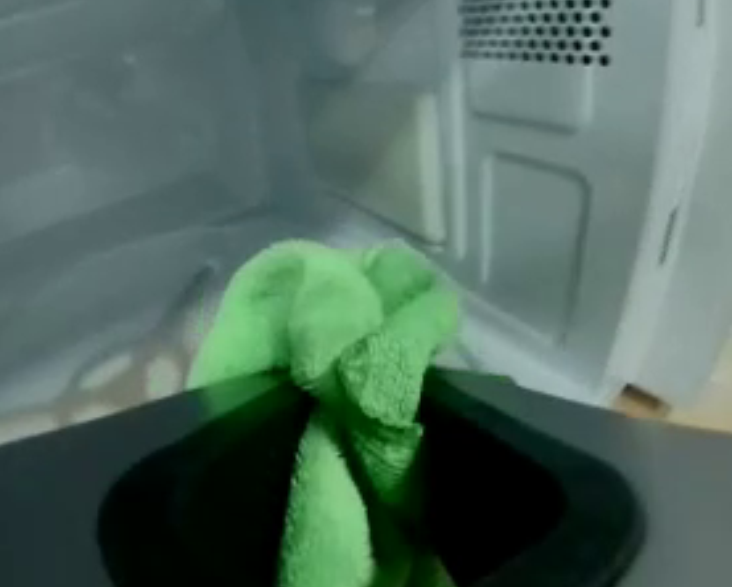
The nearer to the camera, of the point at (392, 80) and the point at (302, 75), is the point at (392, 80).
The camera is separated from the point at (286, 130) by 24.2 cm.
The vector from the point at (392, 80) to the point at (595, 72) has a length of 8.3 cm.
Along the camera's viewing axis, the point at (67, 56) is 18.1 cm out.
